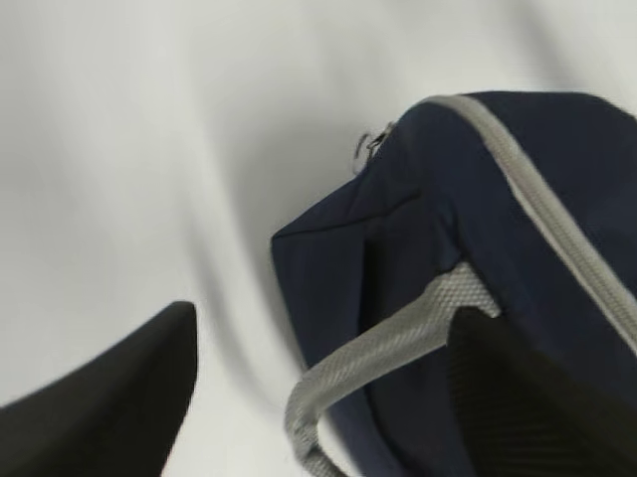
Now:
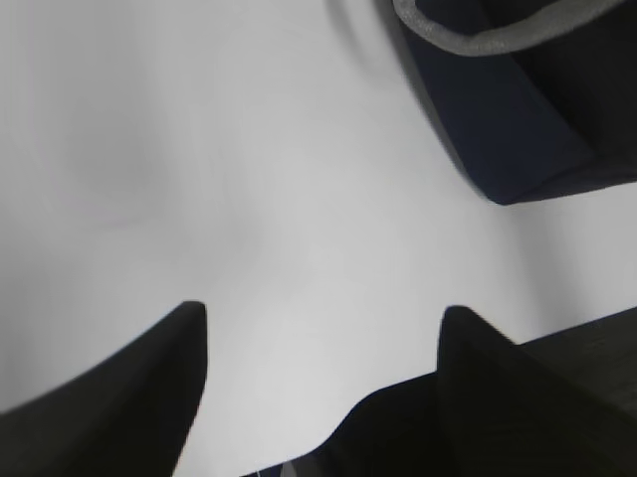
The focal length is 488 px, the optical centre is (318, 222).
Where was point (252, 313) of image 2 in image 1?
out of view
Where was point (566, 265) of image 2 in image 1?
out of view
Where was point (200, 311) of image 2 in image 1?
on the gripper
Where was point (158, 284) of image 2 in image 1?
out of view
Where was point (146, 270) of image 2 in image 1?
out of view
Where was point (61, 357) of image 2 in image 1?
out of view
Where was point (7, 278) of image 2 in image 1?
out of view
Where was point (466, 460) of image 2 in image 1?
on the gripper
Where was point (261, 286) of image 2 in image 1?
out of view
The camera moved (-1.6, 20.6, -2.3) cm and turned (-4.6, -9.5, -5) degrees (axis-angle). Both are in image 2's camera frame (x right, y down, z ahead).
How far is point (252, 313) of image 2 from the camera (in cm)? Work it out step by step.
Match in image 1: out of view, so can't triangulate
Estimated depth ≈ 28.4 cm
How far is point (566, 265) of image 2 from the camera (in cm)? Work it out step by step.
Match in image 1: out of view, so can't triangulate
Estimated depth ≈ 33.0 cm
